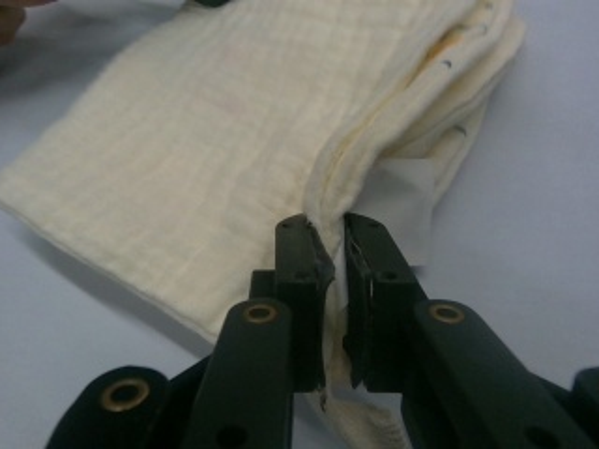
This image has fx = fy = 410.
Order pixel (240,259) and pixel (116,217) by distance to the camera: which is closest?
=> pixel (240,259)
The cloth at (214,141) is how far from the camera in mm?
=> 162mm
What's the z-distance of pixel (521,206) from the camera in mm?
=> 138mm
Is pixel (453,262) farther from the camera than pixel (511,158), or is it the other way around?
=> pixel (511,158)
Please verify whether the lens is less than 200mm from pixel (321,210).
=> yes
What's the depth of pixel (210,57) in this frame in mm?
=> 184mm
